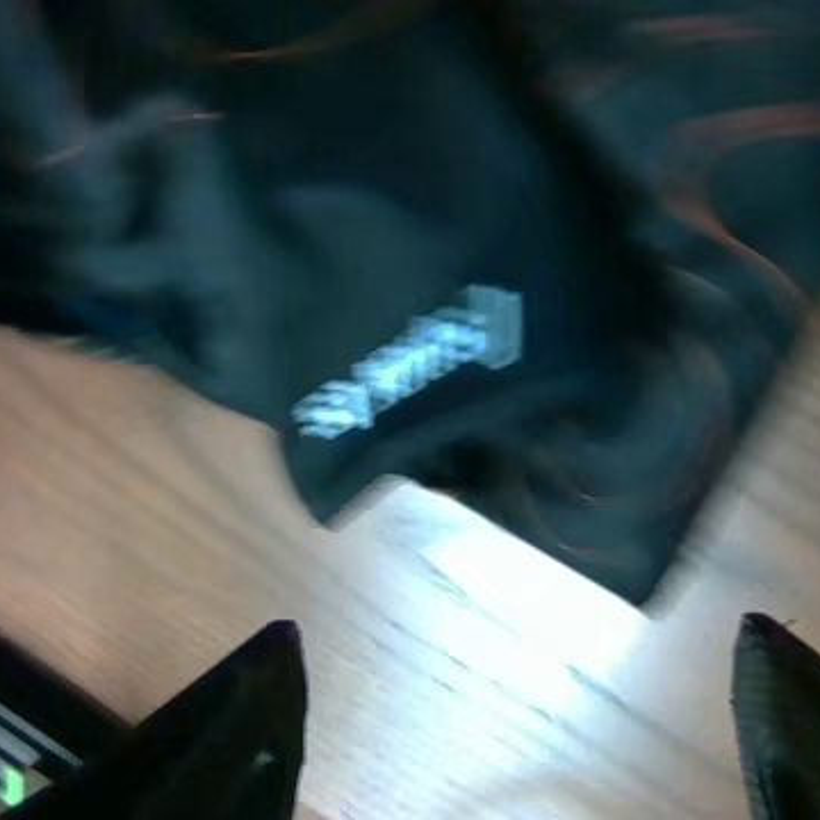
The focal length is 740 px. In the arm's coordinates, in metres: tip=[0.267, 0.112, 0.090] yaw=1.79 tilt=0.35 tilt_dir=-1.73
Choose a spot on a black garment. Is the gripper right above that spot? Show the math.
Black garment: pixel (215, 201)
Where the gripper would land: (641, 443)
Gap right in the picture ≈ -0.093 m
Gap up in the picture ≈ 0.057 m
Picture right, in the arm's axes = (cos(yaw), sin(yaw)) = (cos(1.79), sin(1.79)) = (-0.217, 0.976)
Picture up, in the arm's axes = (-sin(yaw), cos(yaw)) = (-0.976, -0.217)
Move = gap right × picture right + gap up × picture up = -0.093 × (-0.217, 0.976) + 0.057 × (-0.976, -0.217) = (-0.035, -0.103) m
New position = tip + move = (0.267, 0.112) + (-0.035, -0.103) = (0.232, 0.009) m
Distance to move = √((-0.035)² + (-0.103)²) = 0.109 m
Lined up (within 0.02 m)? 0.109 ≥ 0.02, so no
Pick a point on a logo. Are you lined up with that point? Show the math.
Logo: pixel (468, 333)
Where the gripper would land: (641, 443)
Gap right in the picture ≈ -0.033 m
Gap up in the picture ≈ 0.030 m
Picture right, in the arm's axes = (cos(yaw), sin(yaw)) = (cos(1.79), sin(1.79)) = (-0.217, 0.976)
Picture up, in the arm's axes = (-sin(yaw), cos(yaw)) = (-0.976, -0.217)
Move = gap right × picture right + gap up × picture up = -0.033 × (-0.217, 0.976) + 0.030 × (-0.976, -0.217) = (-0.022, -0.039) m
New position = tip + move = (0.267, 0.112) + (-0.022, -0.039) = (0.245, 0.073) m
Distance to move = √((-0.022)² + (-0.039)²) = 0.045 m
Lined up (within 0.02 m)? 0.045 ≥ 0.02, so no
